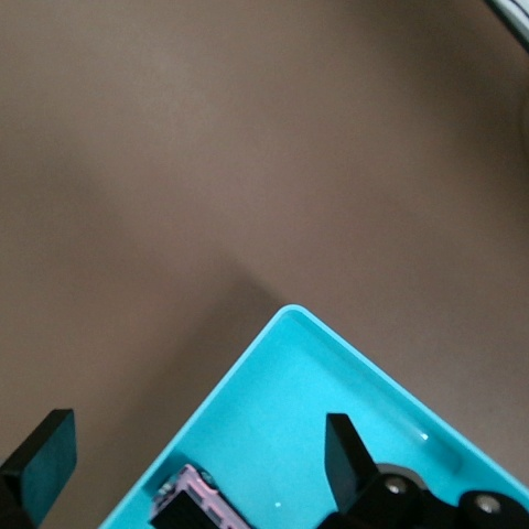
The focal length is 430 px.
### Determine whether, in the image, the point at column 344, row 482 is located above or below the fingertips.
below

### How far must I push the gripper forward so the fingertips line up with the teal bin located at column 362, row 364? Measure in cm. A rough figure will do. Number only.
19

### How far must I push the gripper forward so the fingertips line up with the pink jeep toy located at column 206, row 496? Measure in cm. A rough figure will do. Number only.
19

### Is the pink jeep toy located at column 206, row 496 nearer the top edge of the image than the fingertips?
no

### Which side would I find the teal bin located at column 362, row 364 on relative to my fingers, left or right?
right

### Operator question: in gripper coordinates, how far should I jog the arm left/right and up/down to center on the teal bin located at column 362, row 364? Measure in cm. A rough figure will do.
right by 12, down by 4

